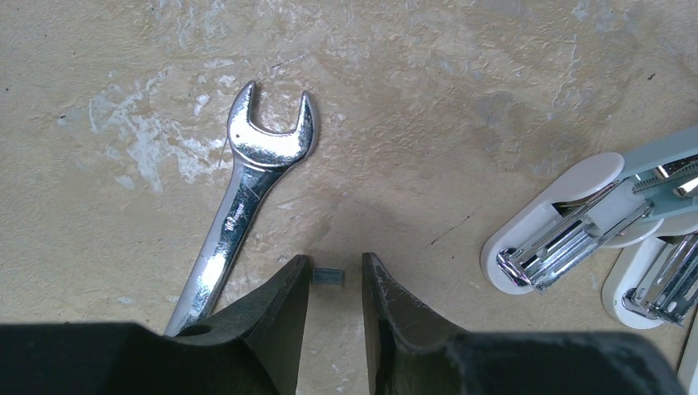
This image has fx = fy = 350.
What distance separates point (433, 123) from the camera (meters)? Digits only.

0.143

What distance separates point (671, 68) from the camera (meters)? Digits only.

0.140

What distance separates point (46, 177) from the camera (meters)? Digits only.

0.147

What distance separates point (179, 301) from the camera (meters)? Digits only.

0.154

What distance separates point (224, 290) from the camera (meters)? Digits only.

0.154

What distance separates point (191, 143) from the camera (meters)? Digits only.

0.145

